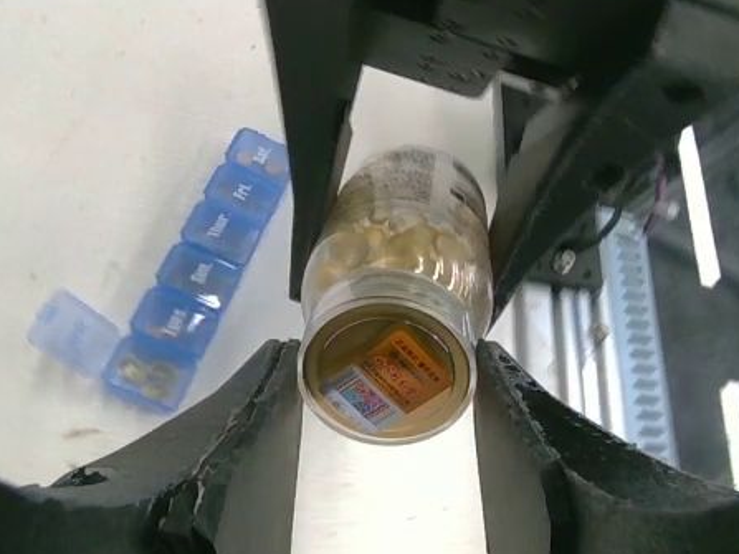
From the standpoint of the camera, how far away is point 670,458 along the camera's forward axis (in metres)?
0.419

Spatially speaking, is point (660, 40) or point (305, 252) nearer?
point (660, 40)

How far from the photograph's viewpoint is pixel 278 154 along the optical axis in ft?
1.258

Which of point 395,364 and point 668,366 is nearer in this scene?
point 395,364

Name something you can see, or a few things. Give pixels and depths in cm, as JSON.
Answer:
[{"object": "blue compartment strip", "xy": [200, 273], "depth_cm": 34.3}]

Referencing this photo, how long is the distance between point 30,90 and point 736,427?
50.6 centimetres

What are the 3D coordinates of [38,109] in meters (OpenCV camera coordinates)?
(-0.189, -0.095, 0.374)

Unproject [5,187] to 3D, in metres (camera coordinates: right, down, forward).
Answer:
(-0.195, -0.048, 0.351)

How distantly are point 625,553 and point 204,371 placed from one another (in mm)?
315

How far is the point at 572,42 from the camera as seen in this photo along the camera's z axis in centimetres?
14.4

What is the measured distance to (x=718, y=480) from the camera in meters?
0.424

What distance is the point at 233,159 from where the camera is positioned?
1.230 feet

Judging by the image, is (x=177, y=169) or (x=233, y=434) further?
(x=177, y=169)

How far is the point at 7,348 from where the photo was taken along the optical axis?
1.053 ft

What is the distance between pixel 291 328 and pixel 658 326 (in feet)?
0.879

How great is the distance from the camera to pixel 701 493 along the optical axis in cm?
6.6

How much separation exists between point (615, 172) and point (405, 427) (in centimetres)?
7.8

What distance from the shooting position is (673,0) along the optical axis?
115 millimetres
